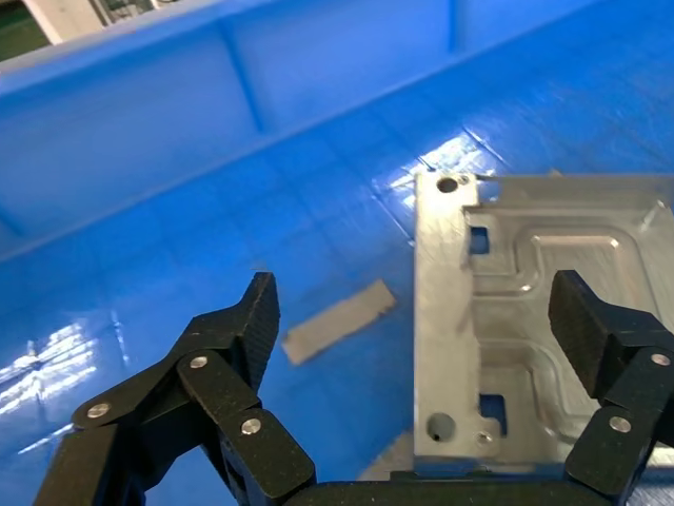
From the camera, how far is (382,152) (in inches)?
12.82

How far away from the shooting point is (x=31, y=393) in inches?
10.01

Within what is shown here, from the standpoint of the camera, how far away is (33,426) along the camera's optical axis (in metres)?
0.24

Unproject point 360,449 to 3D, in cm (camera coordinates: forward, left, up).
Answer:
(21.0, -1.1, -9.1)

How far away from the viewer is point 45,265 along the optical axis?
308mm

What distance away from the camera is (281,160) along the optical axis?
0.33 metres

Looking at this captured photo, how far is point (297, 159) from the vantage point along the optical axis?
333 millimetres

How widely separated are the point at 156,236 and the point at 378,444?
0.19 metres

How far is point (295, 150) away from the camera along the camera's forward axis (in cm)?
33.9

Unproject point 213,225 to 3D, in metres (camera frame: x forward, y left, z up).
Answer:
(0.307, 0.079, 0.018)

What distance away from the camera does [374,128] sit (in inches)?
13.49

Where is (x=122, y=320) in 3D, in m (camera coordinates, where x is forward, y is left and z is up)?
(0.273, 0.121, -0.039)

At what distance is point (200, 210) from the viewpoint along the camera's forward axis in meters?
0.32

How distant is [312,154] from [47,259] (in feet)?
0.61
